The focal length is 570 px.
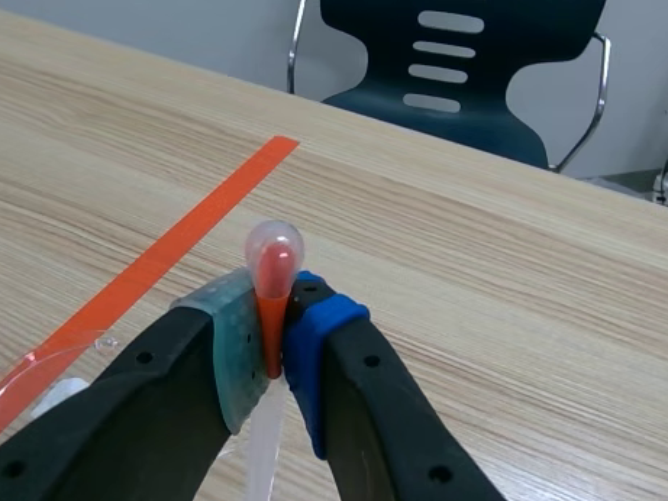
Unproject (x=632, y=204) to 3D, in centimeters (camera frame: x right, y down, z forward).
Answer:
(20.8, -3.1, 39.5)

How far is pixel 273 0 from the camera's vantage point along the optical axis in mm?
1039

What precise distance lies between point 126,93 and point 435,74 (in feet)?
2.417

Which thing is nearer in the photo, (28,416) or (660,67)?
(28,416)

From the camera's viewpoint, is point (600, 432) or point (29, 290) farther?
point (29, 290)

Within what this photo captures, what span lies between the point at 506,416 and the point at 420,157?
214 mm

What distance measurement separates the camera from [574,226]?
369 millimetres

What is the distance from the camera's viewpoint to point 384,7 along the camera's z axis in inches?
38.05

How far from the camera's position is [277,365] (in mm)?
123

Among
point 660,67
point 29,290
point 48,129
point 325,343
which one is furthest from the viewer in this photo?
point 660,67

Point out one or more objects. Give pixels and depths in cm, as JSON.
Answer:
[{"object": "translucent dropper", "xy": [273, 248], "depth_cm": 10.9}]

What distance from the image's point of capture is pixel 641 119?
4.792 feet

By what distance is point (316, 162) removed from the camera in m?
0.396

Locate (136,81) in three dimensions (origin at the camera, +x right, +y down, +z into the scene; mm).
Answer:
(-159, -135, 461)

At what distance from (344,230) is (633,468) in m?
0.193

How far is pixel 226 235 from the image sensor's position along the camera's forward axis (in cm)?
33.0

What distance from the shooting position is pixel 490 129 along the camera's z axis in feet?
3.443

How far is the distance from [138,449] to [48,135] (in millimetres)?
373
